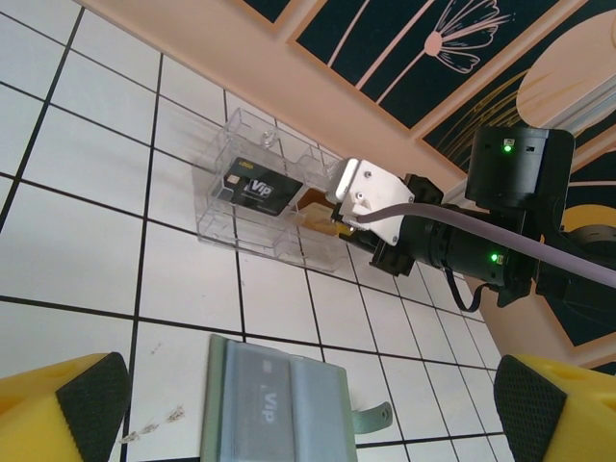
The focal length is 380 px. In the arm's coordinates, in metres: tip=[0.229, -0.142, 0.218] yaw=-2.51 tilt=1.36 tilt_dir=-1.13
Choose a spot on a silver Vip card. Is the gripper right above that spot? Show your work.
Silver Vip card: pixel (273, 414)
Going straight down, the gripper lands: below the picture
Gap right in the picture: about 0.134 m
Gap up in the picture: about 0.083 m
Picture right, in the arm's axes = (cos(yaw), sin(yaw)) = (cos(-2.51), sin(-2.51)) = (-0.807, -0.590)
Picture up, in the arm's axes = (-sin(yaw), cos(yaw)) = (0.590, -0.807)
Move = gap right * picture right + gap up * picture up = 0.134 * (-0.807, -0.590) + 0.083 * (0.590, -0.807) = (-0.059, -0.146) m
Target = tip + move = (0.229, -0.142) + (-0.059, -0.146) = (0.170, -0.288) m
Length of the move = sqrt((-0.059)^2 + (-0.146)^2) = 0.157 m
Lined up (within 0.02 m)? 0.157 >= 0.02, so no
